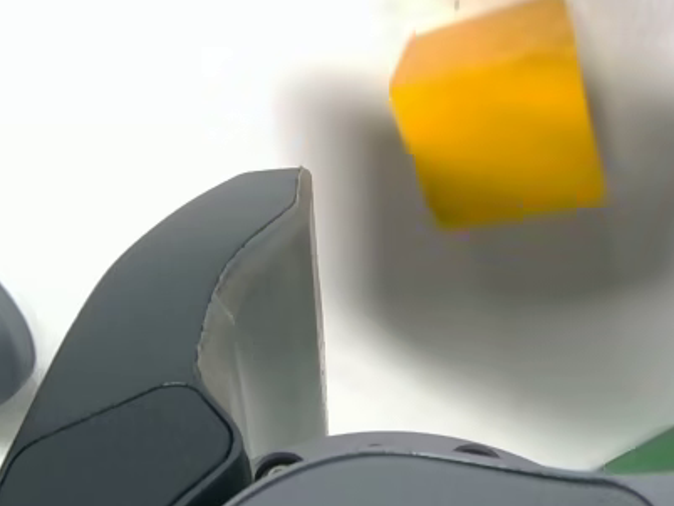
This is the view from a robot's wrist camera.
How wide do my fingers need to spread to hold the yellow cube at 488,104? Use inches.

1.6 in

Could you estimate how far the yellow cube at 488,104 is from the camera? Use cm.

14.3 cm

